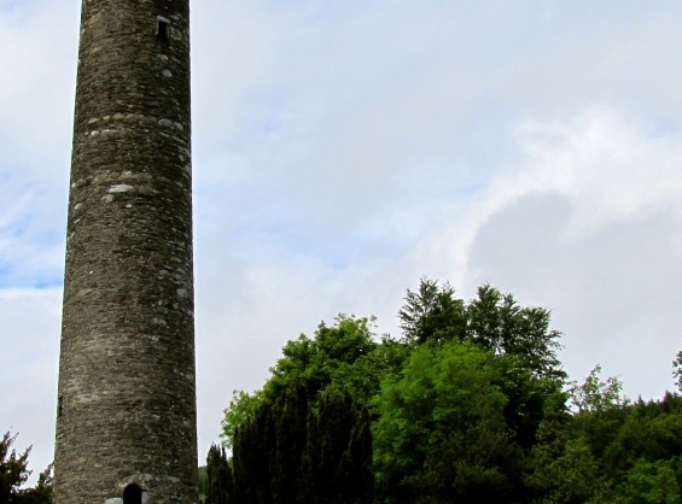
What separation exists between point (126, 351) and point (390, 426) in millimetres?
17183

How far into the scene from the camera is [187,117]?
19.2 meters

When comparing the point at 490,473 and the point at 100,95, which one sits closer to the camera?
the point at 100,95

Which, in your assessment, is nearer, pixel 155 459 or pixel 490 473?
pixel 155 459

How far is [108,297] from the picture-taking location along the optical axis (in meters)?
17.2

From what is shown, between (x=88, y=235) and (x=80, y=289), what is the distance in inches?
39.2

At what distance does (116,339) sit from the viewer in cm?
1695

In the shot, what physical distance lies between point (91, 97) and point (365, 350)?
23.2m

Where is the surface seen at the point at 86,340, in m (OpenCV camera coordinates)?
(-4.37, 1.52, 17.09)

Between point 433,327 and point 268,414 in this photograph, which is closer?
point 268,414

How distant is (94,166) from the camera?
712 inches

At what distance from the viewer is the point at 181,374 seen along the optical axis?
57.0 ft

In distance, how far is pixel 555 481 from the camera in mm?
30329

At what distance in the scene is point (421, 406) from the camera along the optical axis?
3307 centimetres

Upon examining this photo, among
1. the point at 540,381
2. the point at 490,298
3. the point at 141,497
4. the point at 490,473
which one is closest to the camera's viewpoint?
the point at 141,497

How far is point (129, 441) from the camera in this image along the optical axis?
54.1ft

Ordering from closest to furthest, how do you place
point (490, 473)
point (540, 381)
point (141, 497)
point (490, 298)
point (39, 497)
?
point (141, 497) < point (39, 497) < point (490, 473) < point (540, 381) < point (490, 298)

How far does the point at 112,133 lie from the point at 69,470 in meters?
6.04

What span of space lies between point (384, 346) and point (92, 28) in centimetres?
2253

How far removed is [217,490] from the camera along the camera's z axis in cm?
1935

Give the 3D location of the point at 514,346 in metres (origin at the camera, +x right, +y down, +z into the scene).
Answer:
(7.87, 4.29, 44.97)

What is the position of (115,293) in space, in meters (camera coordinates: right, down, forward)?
(-3.90, 0.71, 17.16)

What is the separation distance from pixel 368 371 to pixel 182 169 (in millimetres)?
19919
